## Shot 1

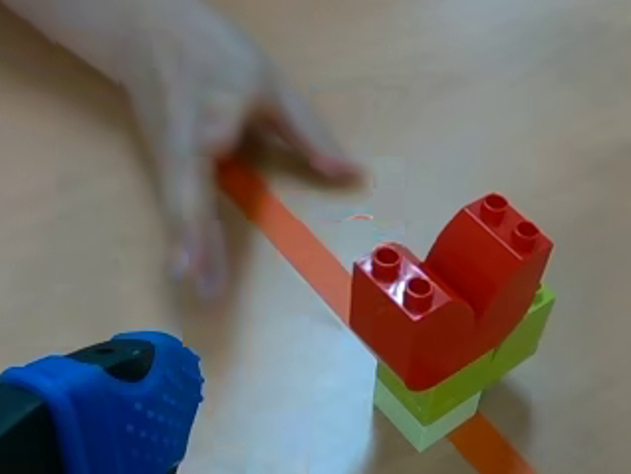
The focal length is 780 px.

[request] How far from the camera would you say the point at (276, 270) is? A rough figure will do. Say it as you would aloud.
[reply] Thirty-seven centimetres
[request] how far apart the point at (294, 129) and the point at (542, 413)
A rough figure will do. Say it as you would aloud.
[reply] Nineteen centimetres
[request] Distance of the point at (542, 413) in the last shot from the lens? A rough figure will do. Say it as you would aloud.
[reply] Thirty-two centimetres
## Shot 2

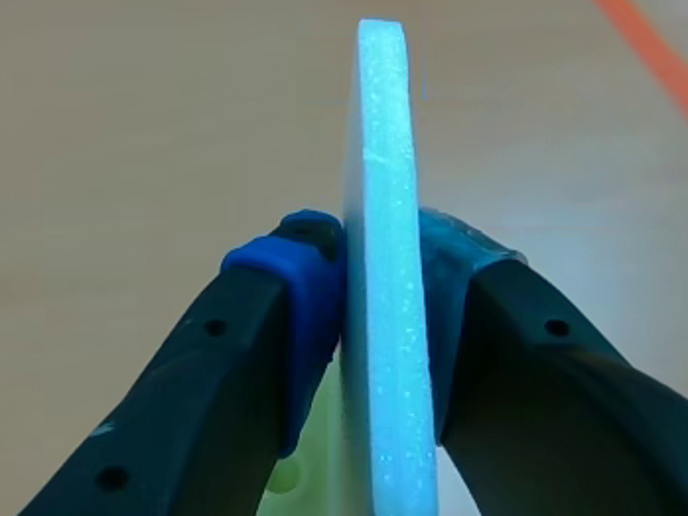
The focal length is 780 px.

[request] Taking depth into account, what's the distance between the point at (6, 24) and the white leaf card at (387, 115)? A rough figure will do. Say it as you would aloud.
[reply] Twenty-eight centimetres
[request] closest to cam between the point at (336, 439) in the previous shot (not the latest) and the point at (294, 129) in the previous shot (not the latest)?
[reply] The point at (336, 439) in the previous shot (not the latest)
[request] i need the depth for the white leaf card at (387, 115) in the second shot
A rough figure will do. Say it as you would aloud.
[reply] Ten centimetres
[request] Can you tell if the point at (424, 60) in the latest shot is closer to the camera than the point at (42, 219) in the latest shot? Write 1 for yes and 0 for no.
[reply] 0
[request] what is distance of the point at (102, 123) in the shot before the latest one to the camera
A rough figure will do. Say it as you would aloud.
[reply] Forty-four centimetres
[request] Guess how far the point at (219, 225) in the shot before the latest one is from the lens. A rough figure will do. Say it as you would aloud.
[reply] Thirty-nine centimetres
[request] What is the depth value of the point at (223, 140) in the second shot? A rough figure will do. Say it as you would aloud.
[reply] Thirty centimetres
